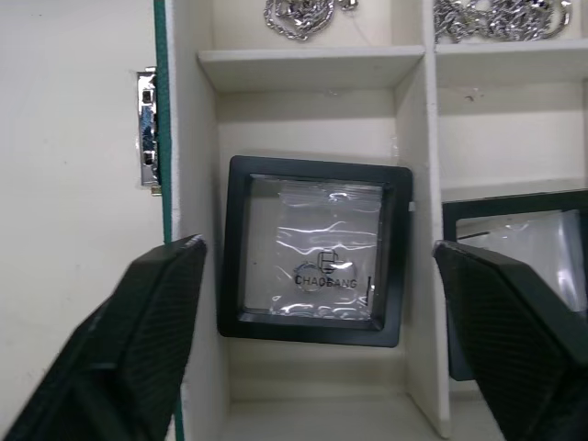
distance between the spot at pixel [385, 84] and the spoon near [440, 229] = spoon not found
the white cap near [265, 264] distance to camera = no white cap in view
